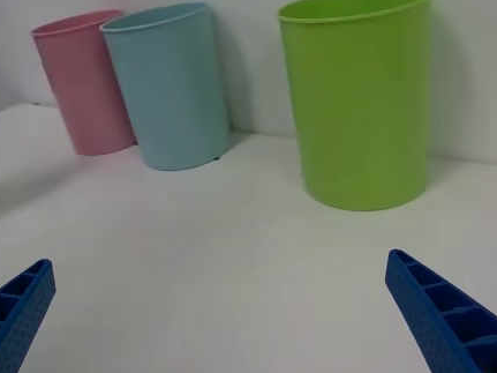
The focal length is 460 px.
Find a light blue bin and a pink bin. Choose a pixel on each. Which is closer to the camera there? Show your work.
Light blue bin: pixel (170, 75), depth ≈ 60.7 cm
Pink bin: pixel (78, 68), depth ≈ 70.6 cm
Compare the depths: 60.7 < 70.6
Closer: light blue bin
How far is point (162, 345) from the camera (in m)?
0.400
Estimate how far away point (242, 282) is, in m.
0.449
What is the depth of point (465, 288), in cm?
38.5
